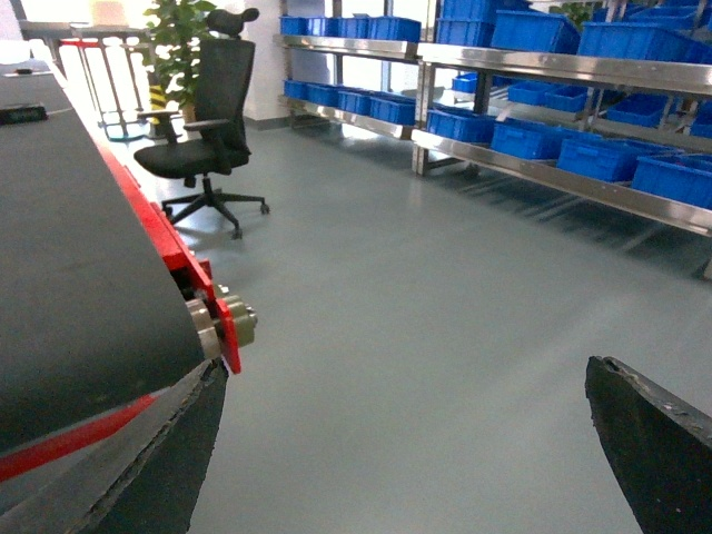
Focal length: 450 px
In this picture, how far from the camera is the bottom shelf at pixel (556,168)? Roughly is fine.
245 cm.
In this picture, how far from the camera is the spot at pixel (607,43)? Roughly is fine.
210 cm.
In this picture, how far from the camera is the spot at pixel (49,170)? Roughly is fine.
93 cm.
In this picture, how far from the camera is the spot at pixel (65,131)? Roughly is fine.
121 cm.
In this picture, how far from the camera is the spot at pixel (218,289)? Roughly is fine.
57 cm.
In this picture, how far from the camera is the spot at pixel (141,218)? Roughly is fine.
73 cm.
